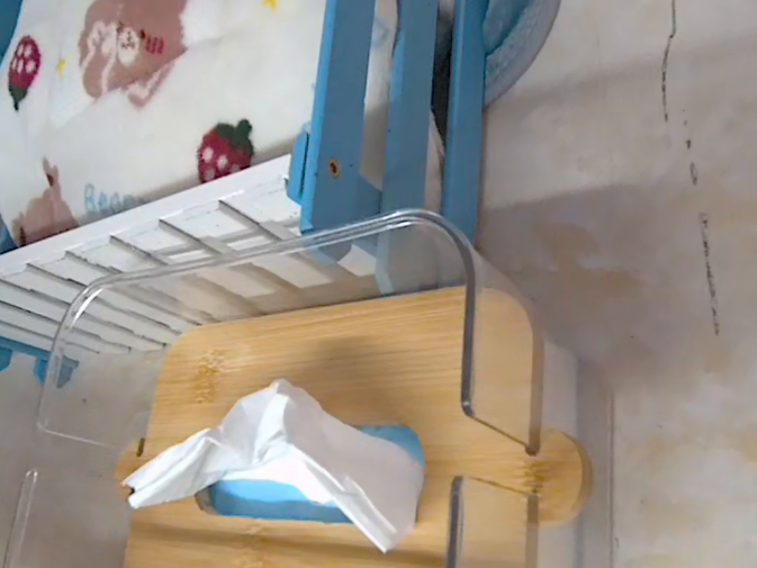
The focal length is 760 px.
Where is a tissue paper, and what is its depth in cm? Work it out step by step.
Position in the image: (276, 440)
Edge pixels: (185, 439), (422, 480)
Size in pixels = √((422 − 185)² + (480 − 439)²) = 241 px
True size ≈ 7.5 cm
Depth = focal length × true size ÷ size in pixels = 760 × 7.5 ÷ 241 = 23.7 cm
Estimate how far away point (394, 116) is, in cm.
28.0
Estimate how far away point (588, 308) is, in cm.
28.6
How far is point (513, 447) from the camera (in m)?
0.215
